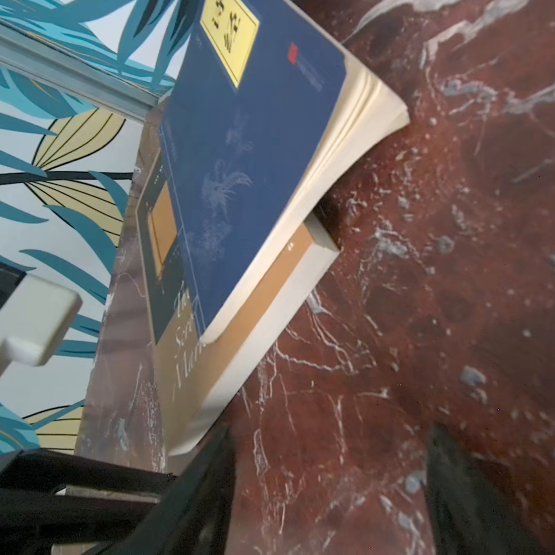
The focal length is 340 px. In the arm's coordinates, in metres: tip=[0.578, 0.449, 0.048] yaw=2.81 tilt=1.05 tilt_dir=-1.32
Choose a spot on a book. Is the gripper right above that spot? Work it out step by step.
Book: pixel (278, 112)
Where the gripper would land: (380, 433)
Error right in the picture: about -0.018 m
Error up in the picture: about 0.110 m
Picture right, in the arm's axes = (cos(yaw), sin(yaw)) = (cos(2.81), sin(2.81)) = (-0.946, 0.326)
Picture up, in the arm's axes = (-sin(yaw), cos(yaw)) = (-0.326, -0.946)
Move = error right * picture right + error up * picture up = -0.018 * (-0.946, 0.326) + 0.110 * (-0.326, -0.946) = (-0.019, -0.110) m
Target = tip + move = (0.578, 0.449) + (-0.019, -0.110) = (0.559, 0.339) m
Distance to move = sqrt((-0.019)^2 + (-0.110)^2) = 0.112 m
Lined up (within 0.02 m)? 0.112 >= 0.02, so no
